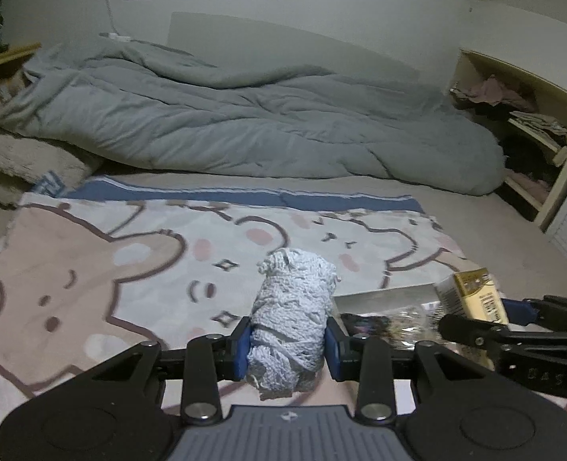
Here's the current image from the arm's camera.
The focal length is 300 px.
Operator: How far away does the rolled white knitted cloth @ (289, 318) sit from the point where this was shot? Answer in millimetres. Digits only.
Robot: 126
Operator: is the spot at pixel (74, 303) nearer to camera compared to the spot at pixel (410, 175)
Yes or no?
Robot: yes
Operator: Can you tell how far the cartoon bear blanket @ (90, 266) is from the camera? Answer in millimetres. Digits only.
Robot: 391
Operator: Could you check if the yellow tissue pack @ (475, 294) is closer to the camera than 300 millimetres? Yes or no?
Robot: yes
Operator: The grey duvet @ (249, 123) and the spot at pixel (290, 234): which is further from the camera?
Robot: grey duvet @ (249, 123)
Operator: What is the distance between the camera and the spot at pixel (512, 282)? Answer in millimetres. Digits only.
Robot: 615
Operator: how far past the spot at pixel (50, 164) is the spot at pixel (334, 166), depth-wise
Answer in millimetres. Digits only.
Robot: 340
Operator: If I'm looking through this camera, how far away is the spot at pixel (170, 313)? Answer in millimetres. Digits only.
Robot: 368
